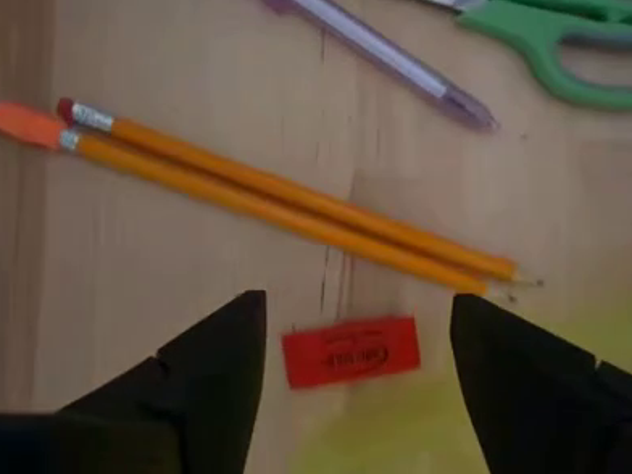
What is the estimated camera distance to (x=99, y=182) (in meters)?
0.195

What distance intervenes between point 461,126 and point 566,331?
0.098m

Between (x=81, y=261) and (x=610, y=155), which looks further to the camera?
(x=610, y=155)

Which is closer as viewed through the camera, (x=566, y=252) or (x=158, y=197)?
(x=158, y=197)

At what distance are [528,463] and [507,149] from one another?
0.537 feet

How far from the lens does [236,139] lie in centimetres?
20.1

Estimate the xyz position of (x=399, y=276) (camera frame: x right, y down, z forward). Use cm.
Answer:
(3.4, 1.6, 21.1)

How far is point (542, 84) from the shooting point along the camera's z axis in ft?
0.709

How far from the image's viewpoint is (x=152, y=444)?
0.050 meters

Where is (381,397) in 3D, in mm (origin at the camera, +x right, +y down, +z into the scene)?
(26, 65, 211)

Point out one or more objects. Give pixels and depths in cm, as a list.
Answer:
- green-handled scissors [576, 16]: 21.2 cm
- tiny red eraser [350, 350]: 20.4 cm
- purple pen [342, 33]: 20.3 cm

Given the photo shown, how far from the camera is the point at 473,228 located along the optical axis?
0.215m

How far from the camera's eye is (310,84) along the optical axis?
205mm

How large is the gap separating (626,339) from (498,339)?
173mm

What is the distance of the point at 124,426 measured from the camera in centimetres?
4.5

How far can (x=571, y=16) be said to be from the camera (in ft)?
0.681

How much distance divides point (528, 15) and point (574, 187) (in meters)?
0.074

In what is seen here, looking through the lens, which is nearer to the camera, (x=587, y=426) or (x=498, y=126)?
(x=587, y=426)
